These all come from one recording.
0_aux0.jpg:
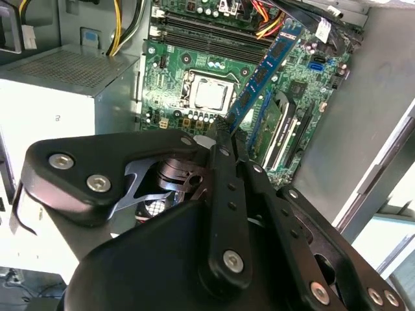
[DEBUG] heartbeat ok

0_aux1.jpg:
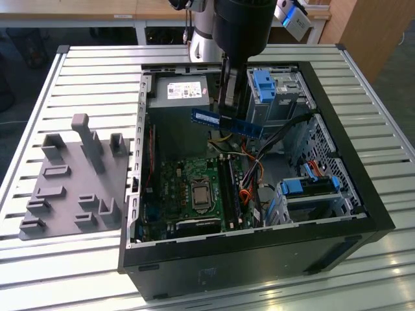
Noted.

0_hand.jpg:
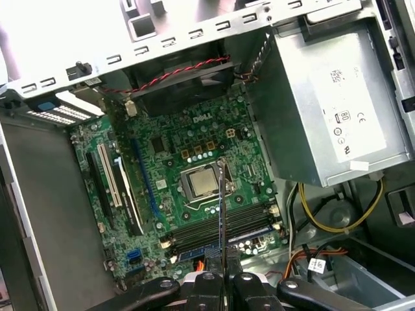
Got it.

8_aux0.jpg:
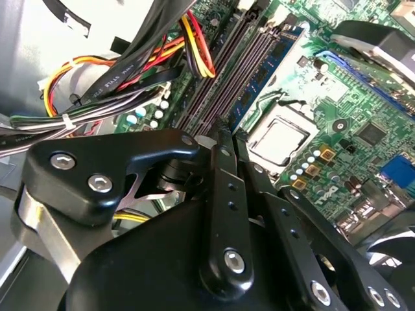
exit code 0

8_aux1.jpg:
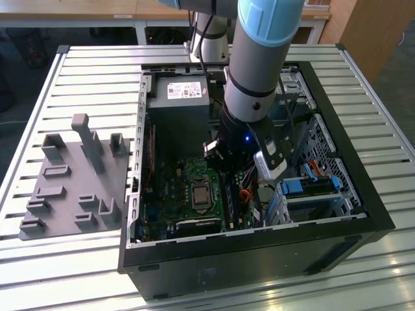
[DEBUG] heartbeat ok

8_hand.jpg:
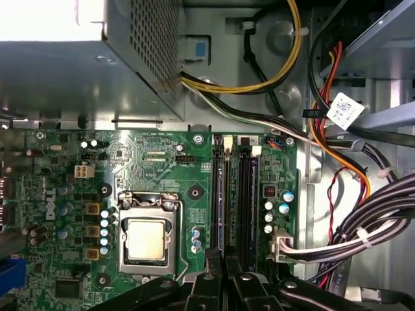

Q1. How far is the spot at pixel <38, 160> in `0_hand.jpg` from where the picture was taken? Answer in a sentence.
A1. The depth is 27.5 cm.

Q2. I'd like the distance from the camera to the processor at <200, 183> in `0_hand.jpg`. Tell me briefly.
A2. Roughly 34.6 cm from the viewpoint.

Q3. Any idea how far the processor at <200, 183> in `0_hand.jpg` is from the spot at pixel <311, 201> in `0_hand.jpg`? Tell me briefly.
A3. Best guess: 15.8 cm.

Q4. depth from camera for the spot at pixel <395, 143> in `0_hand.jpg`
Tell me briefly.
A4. Approximately 21.1 cm.

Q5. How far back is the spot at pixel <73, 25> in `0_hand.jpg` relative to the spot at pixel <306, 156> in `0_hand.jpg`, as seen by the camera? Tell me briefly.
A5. Just about 14.4 cm.

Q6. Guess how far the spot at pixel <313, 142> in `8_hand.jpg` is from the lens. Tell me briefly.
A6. Maybe 18.8 cm.

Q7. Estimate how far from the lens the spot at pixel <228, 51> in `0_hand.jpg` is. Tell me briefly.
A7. 23.7 cm.

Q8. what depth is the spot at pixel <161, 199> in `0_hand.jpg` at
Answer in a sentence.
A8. It's 35.0 cm away.

